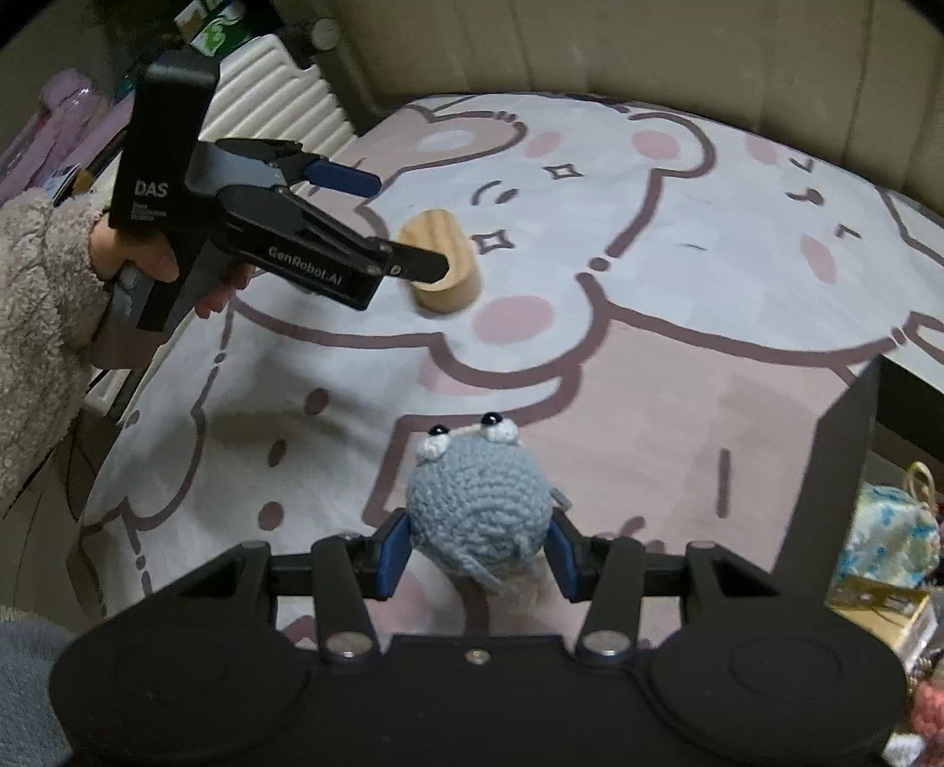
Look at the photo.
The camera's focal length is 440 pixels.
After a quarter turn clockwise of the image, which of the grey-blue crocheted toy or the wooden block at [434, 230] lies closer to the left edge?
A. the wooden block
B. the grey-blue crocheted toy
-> B
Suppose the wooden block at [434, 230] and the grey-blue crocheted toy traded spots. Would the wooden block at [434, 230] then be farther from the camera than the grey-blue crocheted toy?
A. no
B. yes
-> A
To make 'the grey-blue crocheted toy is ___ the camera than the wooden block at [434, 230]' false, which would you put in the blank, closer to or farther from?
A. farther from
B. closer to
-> A
